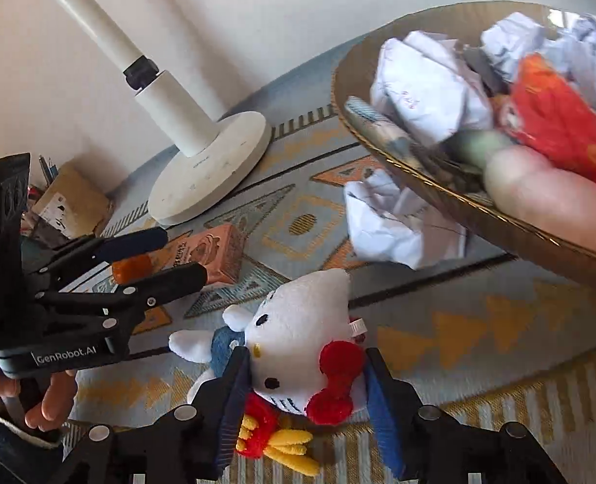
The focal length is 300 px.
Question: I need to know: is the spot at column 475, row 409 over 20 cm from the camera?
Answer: Nope

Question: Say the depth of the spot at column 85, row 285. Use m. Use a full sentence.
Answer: Along the camera's viewing axis, the spot at column 85, row 285 is 0.327 m out.

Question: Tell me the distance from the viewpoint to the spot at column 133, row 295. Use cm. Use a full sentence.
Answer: The distance between the lens and the spot at column 133, row 295 is 13.4 cm.

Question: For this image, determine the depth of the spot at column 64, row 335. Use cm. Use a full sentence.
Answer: The spot at column 64, row 335 sits 10.1 cm from the camera.

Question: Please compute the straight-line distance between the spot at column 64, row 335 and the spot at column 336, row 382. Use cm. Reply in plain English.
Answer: Straight-line distance, the spot at column 64, row 335 to the spot at column 336, row 382: 12.0 cm.

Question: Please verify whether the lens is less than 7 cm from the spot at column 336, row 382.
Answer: Nope

